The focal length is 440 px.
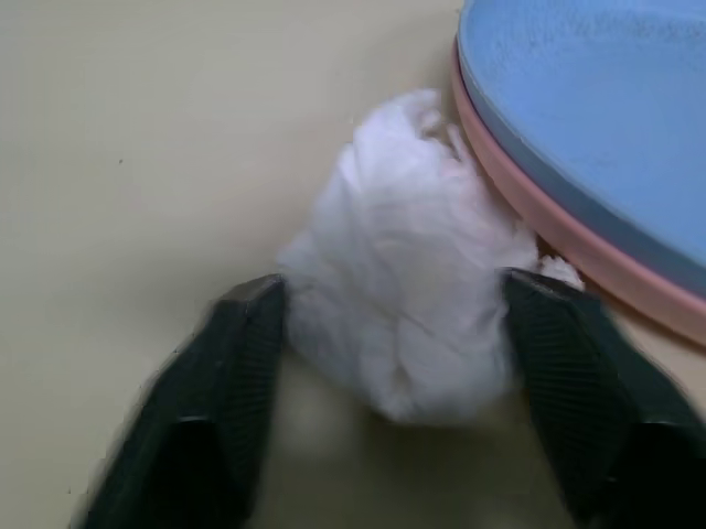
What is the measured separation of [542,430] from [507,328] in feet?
0.07

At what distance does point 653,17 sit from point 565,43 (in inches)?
1.88

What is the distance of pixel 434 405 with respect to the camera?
8.3 centimetres

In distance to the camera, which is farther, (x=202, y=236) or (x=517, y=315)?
(x=202, y=236)

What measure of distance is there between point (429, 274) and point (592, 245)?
0.119ft

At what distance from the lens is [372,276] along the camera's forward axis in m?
0.09

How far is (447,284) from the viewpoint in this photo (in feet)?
0.30

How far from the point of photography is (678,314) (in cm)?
9.2

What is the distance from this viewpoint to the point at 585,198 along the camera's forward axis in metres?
0.09

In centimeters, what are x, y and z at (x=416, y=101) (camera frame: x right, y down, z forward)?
(1.8, -4.3, 11.8)

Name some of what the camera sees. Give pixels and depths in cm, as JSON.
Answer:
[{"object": "white crumpled wad", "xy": [403, 302], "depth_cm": 8.9}]

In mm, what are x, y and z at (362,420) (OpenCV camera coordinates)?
(3, 32, 88)

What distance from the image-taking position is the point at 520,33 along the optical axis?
15.7cm

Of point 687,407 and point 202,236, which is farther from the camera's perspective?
point 202,236

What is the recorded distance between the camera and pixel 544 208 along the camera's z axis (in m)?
0.10

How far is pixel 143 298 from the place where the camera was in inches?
4.21

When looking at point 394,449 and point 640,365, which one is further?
point 394,449

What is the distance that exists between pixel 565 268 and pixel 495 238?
0.02 m
